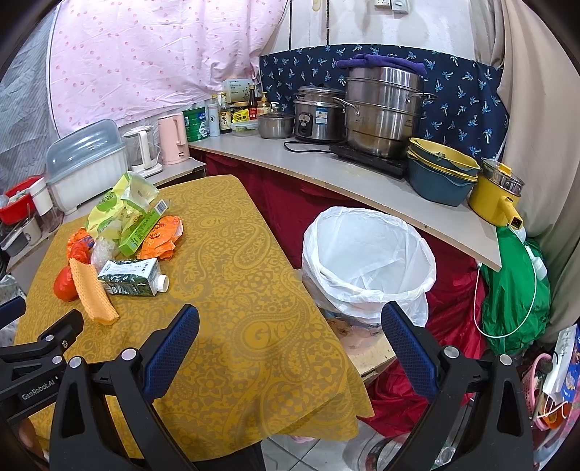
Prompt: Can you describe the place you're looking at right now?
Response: I'm looking at a kitchen with a table under a mustard-yellow patterned cloth, where a few packages and other items are gathered at one end. Behind it, a long counter holds cookware, bottles and basins, with dark red fabric hanging below. Two black gripper arms reach in from the bottom of the view.

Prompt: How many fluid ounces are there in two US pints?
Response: Two US pints equal 32 US fluid ounces.

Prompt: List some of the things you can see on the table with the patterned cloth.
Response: Yellow-green package, orange packets, carton with a white cap, red items

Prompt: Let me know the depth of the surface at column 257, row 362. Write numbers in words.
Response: nine inches

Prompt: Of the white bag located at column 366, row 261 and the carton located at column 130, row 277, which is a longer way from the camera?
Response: the white bag

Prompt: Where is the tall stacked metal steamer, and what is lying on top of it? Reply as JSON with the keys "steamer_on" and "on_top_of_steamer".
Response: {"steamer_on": "counter", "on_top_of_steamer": "purple cloth"}

